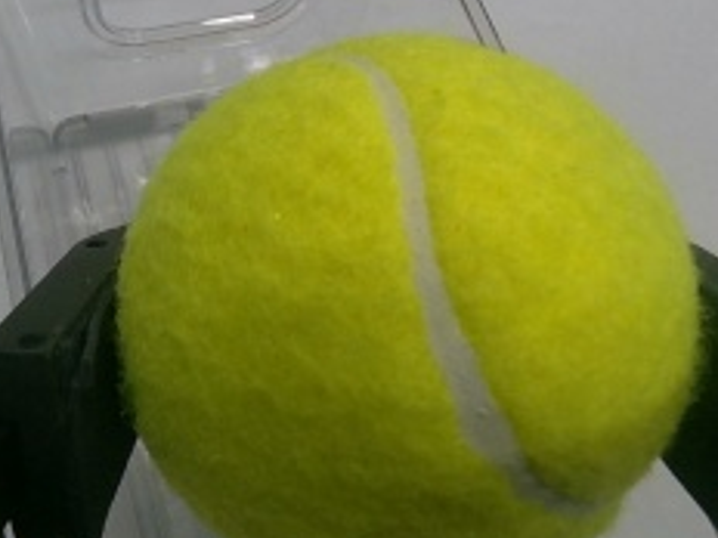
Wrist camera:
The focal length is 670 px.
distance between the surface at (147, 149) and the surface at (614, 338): 6 in
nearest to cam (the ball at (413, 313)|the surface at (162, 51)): The ball at (413, 313)
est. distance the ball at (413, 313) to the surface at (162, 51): 7 in
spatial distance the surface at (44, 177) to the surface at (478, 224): 6 in
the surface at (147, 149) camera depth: 8 in
